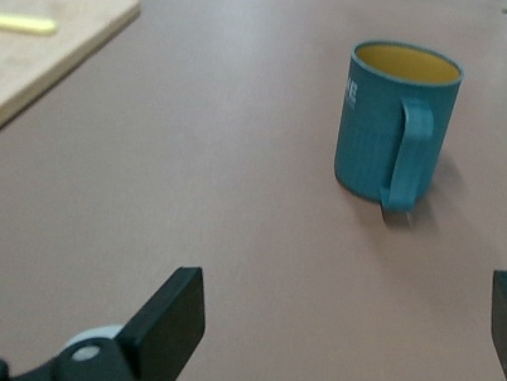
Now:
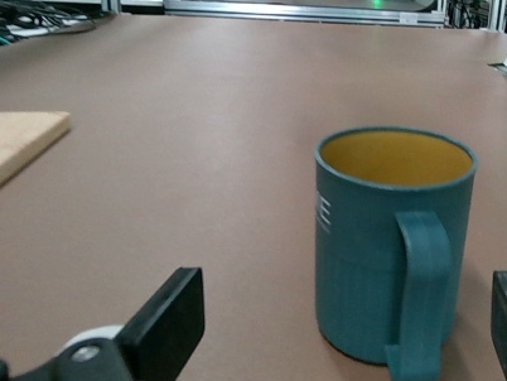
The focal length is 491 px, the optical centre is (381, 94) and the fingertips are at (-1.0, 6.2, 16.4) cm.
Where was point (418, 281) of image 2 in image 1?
[408, 143]
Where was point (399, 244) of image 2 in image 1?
[401, 119]
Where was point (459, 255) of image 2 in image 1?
[440, 134]
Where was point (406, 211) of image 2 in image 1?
[409, 97]
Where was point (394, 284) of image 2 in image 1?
[393, 146]
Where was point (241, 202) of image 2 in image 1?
[281, 89]
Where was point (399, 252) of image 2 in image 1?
[400, 125]
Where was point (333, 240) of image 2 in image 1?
[355, 113]
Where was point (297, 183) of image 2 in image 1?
[325, 82]
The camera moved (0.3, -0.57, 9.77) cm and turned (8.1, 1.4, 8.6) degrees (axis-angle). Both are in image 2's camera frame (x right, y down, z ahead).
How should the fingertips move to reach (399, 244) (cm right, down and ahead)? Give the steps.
In image 1: (401, 119)
Lens distortion: small
Without the rotation = (401, 119) rotated by (-8.1, -1.4, -8.6) degrees = (398, 187)
Shift in y = 187 - 244 = -57 px
Pixels from centre = 187 - 94 = 93 px
Depth = (focal length · move down - pixels from centre · move ahead) / shift = (491 · (-0.57) - 93 · 9.77) / (-57) = (-279.87 - 908.61) / (-57) = -1188.48 / (-57) = 20.9 cm
Right of the camera = (x - centre x) · depth / focal length = (399 - 381) · 20.9 / 491 = 0.8 cm
Down from the camera = (y - centre y) · depth / focal length = (244 - 94) · 20.9 / 491 = 6.4 cm
From the fingertips = (right, down, depth) - fingertips = (0.8, 6.4, 20.9) - (-1.0, 6.2, 16.4) = (1.8, 0.2, 4.5) cm
Would closing now pinch that exact spot? no
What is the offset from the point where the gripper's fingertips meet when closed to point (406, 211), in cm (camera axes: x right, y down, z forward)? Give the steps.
In image 1: (409, 97)
Lens distortion: small
Without the rotation = (409, 97) rotated by (-8.1, -1.4, -8.6) degrees = (403, 163)
Shift in y = 163 - 211 = -48 px
Pixels from centre = 163 - 94 = 69 px
Depth = (focal length · move down - pixels from centre · move ahead) / shift = (491 · (-0.57) - 69 · 9.77) / (-48) = (-279.87 - 674.13) / (-48) = -954 / (-48) = 19.9 cm
Right of the camera = (x - centre x) · depth / focal length = (406 - 381) · 19.9 / 491 = 1.0 cm
Down from the camera = (y - centre y) · depth / focal length = (211 - 94) · 19.9 / 491 = 4.7 cm
From the fingertips = (right, down, depth) - fingertips = (1.0, 4.7, 19.9) - (-1.0, 6.2, 16.4) = (2.0, -1.5, 3.5) cm
Would closing now pinch that exact spot? no
